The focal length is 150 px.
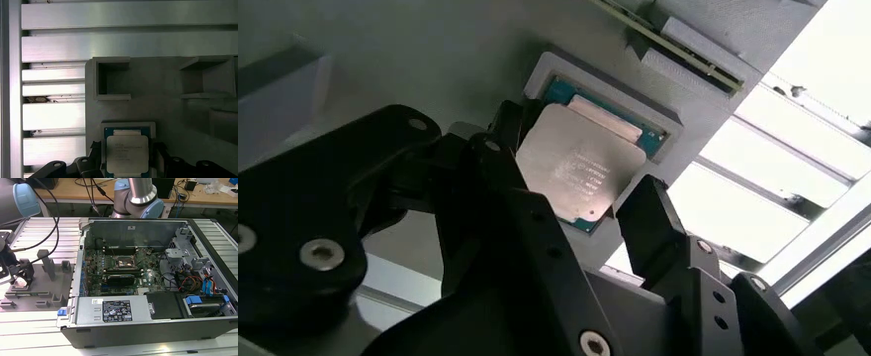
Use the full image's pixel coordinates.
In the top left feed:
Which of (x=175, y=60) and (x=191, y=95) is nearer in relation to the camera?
(x=191, y=95)

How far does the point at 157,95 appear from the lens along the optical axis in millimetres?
167

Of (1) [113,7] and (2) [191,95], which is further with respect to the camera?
(1) [113,7]

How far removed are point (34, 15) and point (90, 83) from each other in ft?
0.355

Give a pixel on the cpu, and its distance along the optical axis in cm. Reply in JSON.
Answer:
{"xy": [127, 153], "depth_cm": 14.8}

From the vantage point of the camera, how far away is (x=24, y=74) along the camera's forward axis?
0.171 meters

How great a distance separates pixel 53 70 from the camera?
0.172 metres

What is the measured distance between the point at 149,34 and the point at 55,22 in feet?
0.370

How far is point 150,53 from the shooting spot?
0.174m

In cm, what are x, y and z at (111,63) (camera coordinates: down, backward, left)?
(-2.5, -13.4, 0.7)

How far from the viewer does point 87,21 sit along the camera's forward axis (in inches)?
6.87

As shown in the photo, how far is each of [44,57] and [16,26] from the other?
50 mm

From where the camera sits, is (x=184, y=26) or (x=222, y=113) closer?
(x=222, y=113)

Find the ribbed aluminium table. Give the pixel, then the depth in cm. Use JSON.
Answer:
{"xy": [52, 115], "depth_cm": 17.0}

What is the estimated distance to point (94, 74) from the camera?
129 mm

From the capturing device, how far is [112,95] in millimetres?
128

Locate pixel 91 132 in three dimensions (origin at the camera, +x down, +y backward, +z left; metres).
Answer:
(0.047, -0.163, 0.031)

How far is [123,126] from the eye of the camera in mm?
153

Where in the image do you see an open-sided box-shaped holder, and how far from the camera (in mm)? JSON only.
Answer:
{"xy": [112, 79], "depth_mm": 167}

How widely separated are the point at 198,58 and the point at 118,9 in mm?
109
